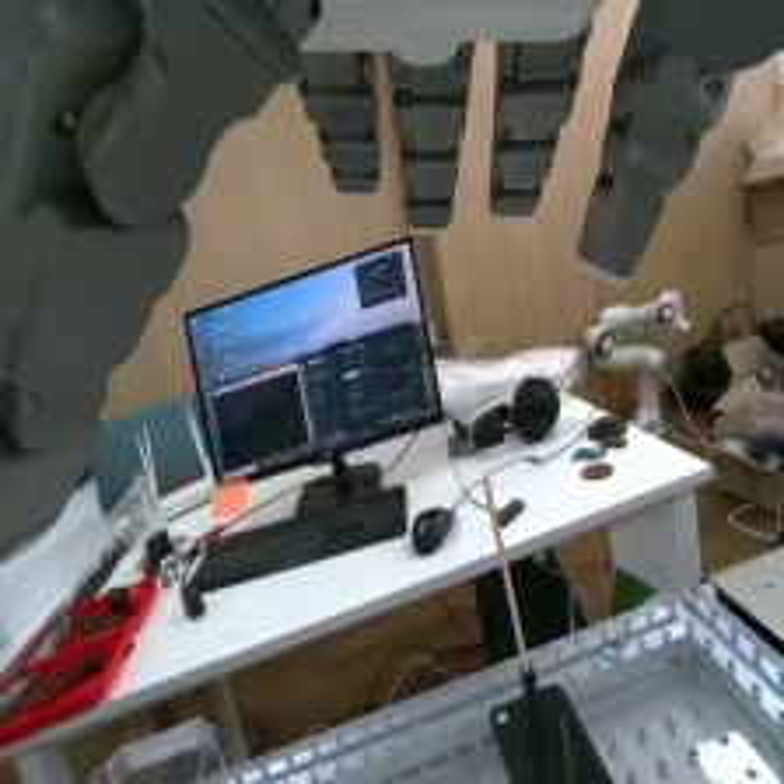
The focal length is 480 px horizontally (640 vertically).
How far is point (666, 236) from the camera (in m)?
2.847
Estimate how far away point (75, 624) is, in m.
0.898
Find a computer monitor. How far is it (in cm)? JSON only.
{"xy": [334, 362], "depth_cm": 108.9}
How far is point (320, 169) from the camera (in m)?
2.690
